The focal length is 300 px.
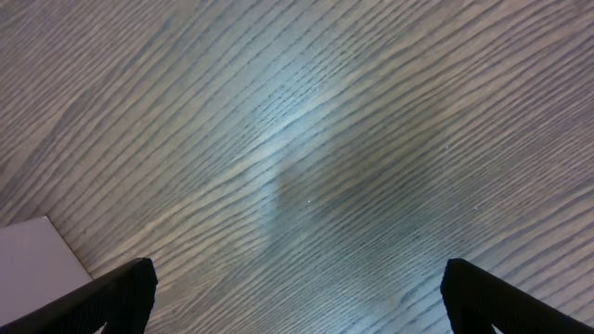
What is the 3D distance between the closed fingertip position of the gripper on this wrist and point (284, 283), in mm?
164

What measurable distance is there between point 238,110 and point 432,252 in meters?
0.186

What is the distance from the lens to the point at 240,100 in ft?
0.769

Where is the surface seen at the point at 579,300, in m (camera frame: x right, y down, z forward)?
(0.213, 0.100, 0.223)

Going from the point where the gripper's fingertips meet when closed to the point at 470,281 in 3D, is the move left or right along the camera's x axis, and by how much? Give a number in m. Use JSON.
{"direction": "right", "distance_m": 0.047}

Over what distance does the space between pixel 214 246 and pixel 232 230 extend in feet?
0.068

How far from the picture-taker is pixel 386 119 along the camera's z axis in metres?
0.224

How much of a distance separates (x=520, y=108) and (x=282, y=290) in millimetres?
227

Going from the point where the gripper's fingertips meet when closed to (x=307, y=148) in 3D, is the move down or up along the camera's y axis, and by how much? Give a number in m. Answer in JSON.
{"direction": "up", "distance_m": 0.048}

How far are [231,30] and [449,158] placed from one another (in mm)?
190

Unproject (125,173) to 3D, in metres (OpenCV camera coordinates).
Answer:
(-0.141, 0.007, 0.251)

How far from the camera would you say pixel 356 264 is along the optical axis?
238mm

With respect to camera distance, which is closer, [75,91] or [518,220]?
[518,220]

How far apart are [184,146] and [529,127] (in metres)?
0.260

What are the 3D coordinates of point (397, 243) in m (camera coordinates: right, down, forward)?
(0.080, 0.060, 0.233)

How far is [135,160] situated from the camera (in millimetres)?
249

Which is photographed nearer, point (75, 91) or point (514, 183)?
point (514, 183)

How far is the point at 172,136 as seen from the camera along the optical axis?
24.3cm

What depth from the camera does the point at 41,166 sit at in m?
0.258

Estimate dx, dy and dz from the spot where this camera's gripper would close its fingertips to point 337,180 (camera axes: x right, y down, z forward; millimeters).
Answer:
(33, -23, 138)

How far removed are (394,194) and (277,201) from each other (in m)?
0.091

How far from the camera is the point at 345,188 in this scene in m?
0.233

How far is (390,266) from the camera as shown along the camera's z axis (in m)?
0.236

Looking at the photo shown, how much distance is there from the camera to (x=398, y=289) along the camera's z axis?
23.7 cm
